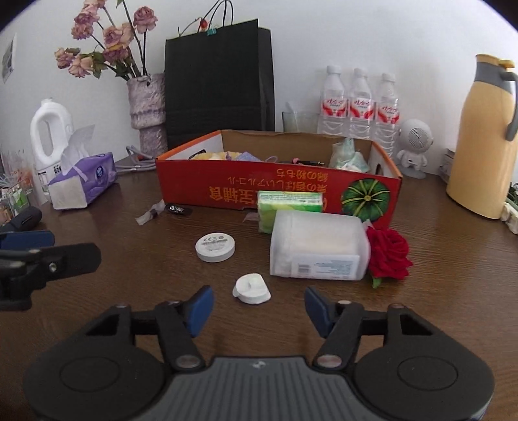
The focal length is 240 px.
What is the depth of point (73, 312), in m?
0.17
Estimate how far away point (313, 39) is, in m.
0.42
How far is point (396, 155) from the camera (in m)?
0.48
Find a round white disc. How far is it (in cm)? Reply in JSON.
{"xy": [215, 247], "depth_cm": 23.9}
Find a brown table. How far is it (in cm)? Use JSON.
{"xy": [437, 227], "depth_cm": 27.9}
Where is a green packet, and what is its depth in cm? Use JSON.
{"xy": [287, 205], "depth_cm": 23.6}
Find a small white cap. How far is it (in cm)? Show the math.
Location: (252, 289)
Edge pixels: (236, 297), (265, 283)
Apparent size = sqrt((265 - 236)^2 + (297 - 283)^2) = 32 px
True size: about 2.7 cm
Distance from the camera = focal length * true size / apparent size = 240 * 2.7 / 32 = 20.2 cm
